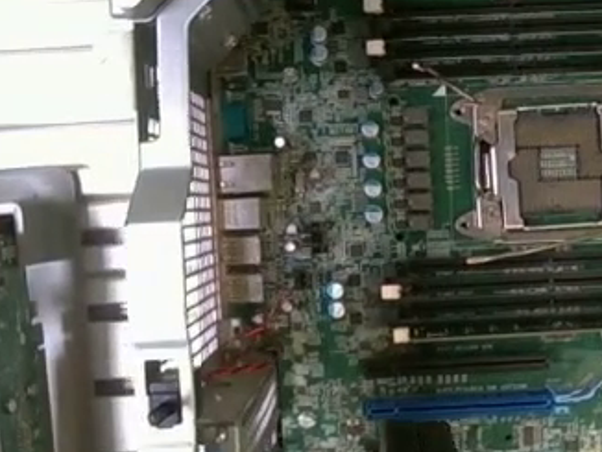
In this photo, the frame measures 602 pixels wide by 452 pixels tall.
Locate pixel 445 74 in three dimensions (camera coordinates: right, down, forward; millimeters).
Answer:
(71, -73, 350)

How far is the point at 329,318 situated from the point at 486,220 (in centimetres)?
9.0

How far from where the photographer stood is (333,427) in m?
0.36

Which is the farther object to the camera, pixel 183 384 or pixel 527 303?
pixel 527 303

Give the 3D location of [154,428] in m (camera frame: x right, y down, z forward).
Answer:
(-0.042, 0.058, 0.214)

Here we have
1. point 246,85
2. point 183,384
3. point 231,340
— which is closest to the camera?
point 183,384

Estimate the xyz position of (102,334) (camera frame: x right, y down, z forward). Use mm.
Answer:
(-102, 57, 390)

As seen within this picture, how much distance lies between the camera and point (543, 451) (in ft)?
1.16

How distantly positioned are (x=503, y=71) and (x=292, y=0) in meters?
0.11

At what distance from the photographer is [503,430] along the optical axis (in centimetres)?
35.4

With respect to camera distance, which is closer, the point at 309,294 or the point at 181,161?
the point at 181,161

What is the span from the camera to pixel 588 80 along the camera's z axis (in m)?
0.34

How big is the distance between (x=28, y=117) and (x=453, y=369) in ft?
0.83

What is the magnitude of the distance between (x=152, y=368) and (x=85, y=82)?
0.22m

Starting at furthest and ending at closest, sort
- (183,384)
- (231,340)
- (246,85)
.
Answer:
(246,85)
(231,340)
(183,384)

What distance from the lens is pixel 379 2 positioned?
0.34 m

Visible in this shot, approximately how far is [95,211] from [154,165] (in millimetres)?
174

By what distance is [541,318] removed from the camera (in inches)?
13.72

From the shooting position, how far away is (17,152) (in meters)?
0.39

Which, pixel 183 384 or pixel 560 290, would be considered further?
pixel 560 290

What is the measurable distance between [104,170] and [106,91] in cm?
4.1

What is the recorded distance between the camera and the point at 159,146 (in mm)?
226

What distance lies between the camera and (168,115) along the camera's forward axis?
0.23 metres
